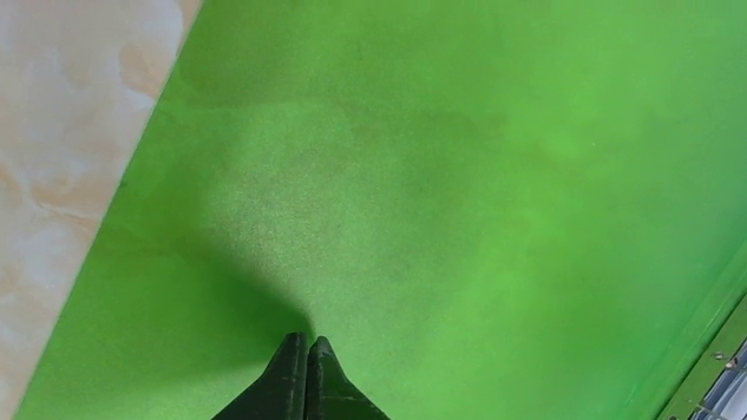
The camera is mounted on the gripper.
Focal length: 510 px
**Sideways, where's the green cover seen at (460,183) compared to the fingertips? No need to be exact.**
right 5 cm

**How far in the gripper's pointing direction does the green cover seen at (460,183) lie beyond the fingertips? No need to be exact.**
4 cm

